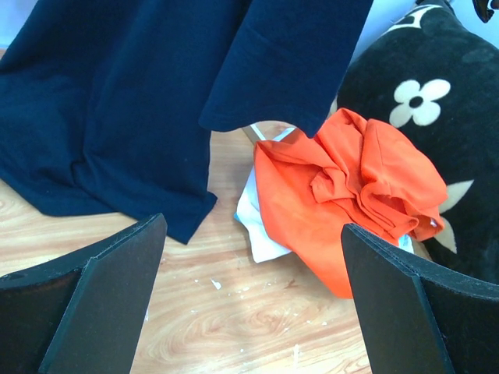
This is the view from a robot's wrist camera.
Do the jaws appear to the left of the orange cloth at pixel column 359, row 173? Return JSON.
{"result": true}

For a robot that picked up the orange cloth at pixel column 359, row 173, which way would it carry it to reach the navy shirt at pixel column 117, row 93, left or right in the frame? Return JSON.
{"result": "left"}

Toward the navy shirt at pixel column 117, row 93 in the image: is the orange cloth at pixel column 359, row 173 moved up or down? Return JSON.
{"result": "up"}

